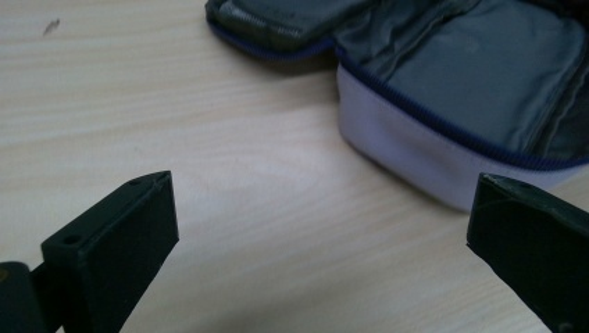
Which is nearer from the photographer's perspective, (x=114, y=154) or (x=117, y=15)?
(x=114, y=154)

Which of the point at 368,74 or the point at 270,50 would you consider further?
the point at 270,50

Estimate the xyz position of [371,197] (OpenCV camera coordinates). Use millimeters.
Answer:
(41, 16, 155)

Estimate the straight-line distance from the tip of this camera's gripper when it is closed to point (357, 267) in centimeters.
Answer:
5.0

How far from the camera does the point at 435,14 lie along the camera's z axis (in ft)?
0.69

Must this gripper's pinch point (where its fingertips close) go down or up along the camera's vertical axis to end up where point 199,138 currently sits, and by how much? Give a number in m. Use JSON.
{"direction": "up", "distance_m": 0.022}

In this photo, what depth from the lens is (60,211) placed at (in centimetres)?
13.4

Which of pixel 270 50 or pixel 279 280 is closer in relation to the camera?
pixel 279 280

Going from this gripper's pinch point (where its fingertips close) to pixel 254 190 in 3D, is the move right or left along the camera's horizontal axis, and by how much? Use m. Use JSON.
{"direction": "left", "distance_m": 0.030}

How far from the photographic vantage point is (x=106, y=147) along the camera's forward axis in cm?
15.3

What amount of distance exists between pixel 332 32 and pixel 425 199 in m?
0.10

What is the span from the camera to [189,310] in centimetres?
12.0

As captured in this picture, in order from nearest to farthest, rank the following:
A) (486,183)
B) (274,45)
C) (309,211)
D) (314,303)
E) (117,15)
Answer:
(486,183), (314,303), (309,211), (274,45), (117,15)

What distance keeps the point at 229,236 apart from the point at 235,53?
0.406 ft

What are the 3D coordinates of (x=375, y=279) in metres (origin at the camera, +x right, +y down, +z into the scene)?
(0.037, 0.051, 0.135)

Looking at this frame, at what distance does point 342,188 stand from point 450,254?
0.06 meters

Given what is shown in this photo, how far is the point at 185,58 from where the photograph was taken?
0.626ft

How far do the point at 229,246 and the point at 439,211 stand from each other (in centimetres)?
10.7

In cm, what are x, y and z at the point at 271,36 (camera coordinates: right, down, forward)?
(-1.2, -7.2, 16.7)

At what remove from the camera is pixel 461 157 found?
12.9cm

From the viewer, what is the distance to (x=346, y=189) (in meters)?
0.16

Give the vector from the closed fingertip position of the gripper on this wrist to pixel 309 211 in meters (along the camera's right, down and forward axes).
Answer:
(-0.003, 0.016, 0.035)

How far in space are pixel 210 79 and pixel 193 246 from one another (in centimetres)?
10.2

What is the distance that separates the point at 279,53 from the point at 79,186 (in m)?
0.12

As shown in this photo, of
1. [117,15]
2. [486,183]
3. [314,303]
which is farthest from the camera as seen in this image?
[117,15]

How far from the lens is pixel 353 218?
149 millimetres

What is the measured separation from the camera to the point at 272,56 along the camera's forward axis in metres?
0.17
